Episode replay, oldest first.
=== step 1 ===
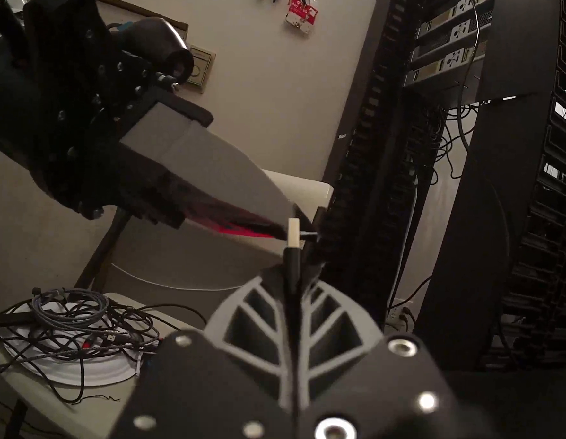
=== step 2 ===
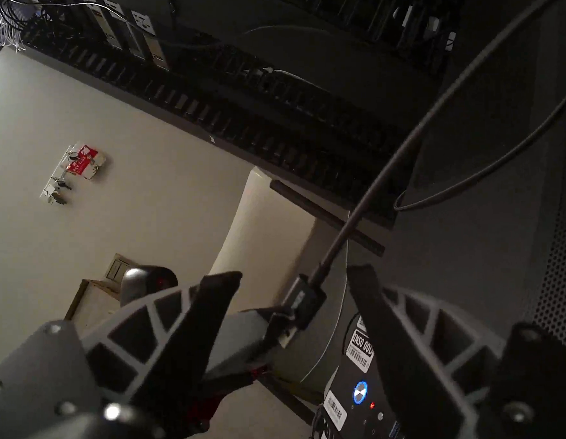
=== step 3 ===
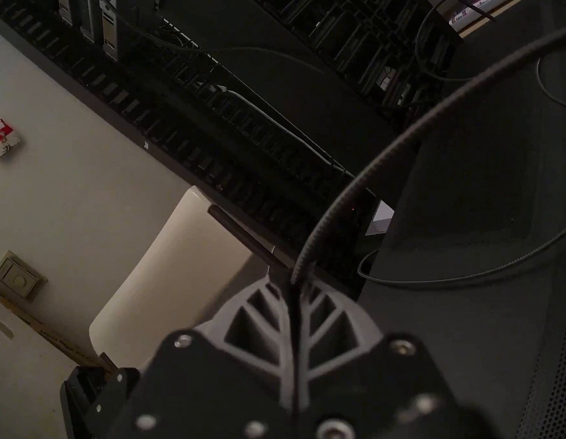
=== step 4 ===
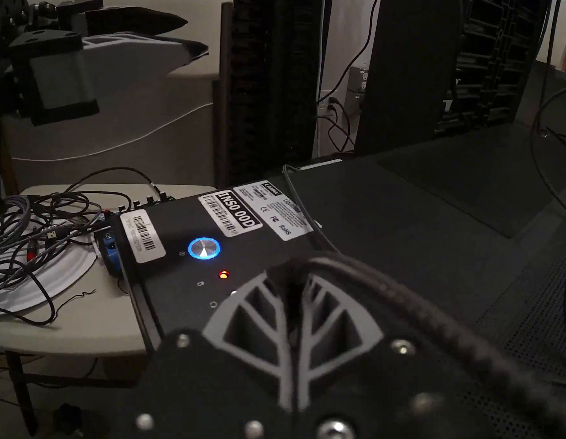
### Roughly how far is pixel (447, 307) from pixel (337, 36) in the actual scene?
1.297m.

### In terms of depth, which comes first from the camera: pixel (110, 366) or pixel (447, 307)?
Pixel (447, 307).

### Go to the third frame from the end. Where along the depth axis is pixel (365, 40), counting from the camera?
0.358m.

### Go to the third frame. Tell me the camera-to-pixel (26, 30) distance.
0.757m.

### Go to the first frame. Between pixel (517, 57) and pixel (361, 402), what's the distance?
0.591m.

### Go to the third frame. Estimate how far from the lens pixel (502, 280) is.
0.191m.

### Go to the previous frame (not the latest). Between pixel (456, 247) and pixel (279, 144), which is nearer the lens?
Pixel (456, 247).

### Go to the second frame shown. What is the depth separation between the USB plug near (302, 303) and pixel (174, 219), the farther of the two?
0.946m.

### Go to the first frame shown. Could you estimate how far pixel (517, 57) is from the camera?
0.424m.

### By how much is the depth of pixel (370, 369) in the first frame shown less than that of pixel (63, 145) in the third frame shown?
0.832m.

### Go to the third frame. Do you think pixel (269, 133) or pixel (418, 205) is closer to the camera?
Pixel (418, 205).

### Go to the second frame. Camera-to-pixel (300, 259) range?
0.784m.

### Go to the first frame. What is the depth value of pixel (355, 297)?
1.065m.

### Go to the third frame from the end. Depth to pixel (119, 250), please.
1.037m.

